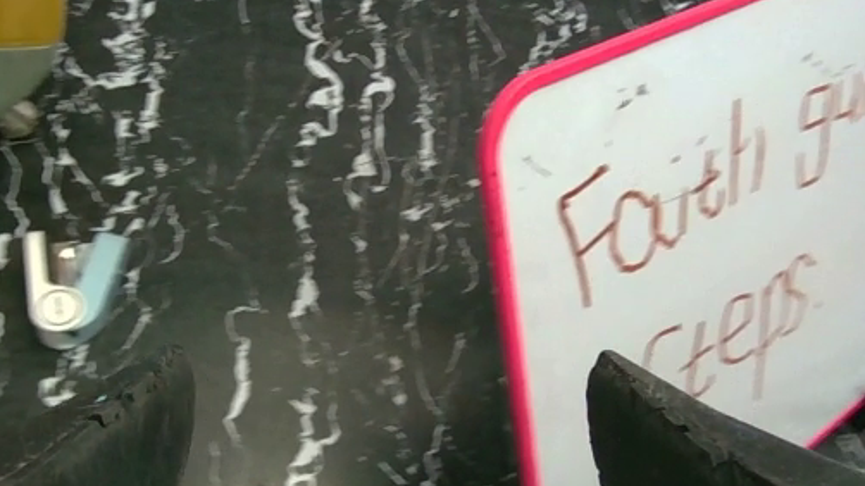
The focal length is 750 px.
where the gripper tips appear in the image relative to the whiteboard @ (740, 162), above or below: below
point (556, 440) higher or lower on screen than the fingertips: lower
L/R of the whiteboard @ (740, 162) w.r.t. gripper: right
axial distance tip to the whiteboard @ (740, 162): 6.5 inches
